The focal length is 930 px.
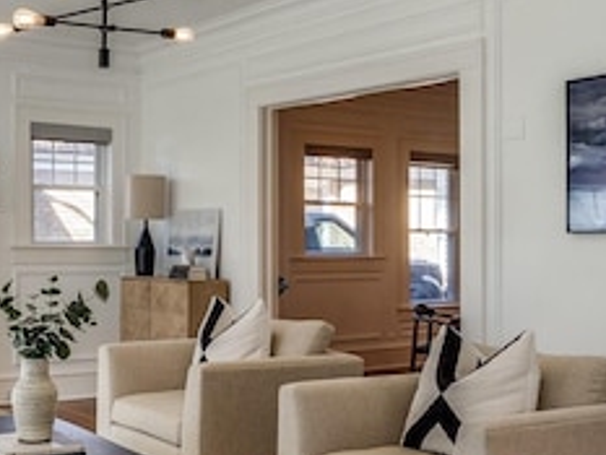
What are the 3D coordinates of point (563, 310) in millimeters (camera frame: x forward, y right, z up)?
(4633, 1165, -392)

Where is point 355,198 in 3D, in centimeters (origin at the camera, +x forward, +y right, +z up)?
(864, 43, 25)

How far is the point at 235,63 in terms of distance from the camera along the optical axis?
6.43 m

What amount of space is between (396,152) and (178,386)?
4654mm

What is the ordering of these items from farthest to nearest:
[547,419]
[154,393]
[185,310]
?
[185,310], [154,393], [547,419]

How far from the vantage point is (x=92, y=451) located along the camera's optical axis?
3307mm

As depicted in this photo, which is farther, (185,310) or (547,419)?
(185,310)

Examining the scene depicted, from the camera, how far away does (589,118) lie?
4484mm

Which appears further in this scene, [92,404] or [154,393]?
[92,404]

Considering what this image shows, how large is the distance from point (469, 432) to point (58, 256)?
4.61 metres

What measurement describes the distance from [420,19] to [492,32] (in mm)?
489

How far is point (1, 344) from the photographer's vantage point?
6487 mm

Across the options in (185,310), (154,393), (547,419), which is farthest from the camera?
(185,310)

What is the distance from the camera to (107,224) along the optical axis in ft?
23.6

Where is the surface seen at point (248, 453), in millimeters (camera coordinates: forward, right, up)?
(4058, -245, -987)

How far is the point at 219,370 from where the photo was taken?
13.1 ft

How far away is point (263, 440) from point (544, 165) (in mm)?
1865

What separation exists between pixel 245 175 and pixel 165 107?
1152mm

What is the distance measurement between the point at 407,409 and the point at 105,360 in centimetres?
161

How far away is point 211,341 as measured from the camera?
14.8ft

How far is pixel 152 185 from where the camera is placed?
680cm

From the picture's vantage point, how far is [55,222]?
22.6 ft

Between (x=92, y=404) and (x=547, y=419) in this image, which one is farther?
(x=92, y=404)
